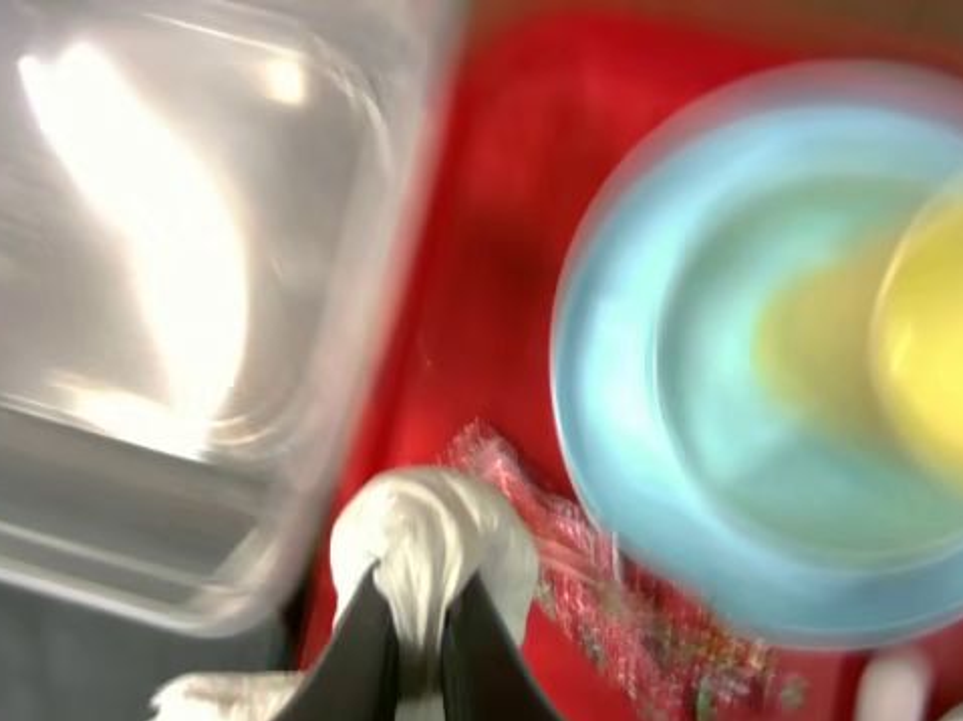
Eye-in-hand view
### How much left-right adjustment before the fingers are lined up with the glossy red tray seen at (585, 73) in cm?
Right: 5.7 cm

### How far the fingers are from the round light blue plate seen at (665, 413) in cm?
16.1 cm

### Tool tip moves 9 cm along its heading. Still short of the glossy red tray seen at (585, 73) afterwards?
Yes

